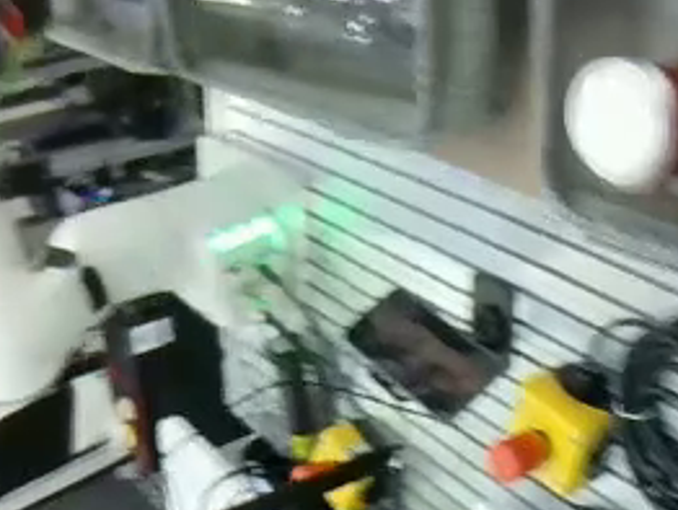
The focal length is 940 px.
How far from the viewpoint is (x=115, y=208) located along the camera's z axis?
106.0 cm

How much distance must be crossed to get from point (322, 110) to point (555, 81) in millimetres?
203

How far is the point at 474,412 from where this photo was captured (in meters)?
0.895

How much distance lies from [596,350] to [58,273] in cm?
57.9

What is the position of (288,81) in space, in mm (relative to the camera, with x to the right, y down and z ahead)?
(-35, -120, 641)

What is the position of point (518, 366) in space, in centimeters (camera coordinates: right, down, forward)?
(16.1, 9.8, 82.8)

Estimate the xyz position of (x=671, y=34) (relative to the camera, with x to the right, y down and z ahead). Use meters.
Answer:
(0.162, -0.113, 0.439)

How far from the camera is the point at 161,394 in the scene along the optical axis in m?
2.384

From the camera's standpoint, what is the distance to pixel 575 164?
0.442m

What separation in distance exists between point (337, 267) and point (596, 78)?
0.708 m

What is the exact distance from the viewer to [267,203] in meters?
1.109

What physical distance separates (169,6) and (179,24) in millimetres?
17

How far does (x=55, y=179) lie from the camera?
8.076ft

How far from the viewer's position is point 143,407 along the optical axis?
2.432 m

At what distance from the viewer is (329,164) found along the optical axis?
3.295ft

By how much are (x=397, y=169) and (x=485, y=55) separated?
39.6 cm

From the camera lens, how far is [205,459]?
4.073ft
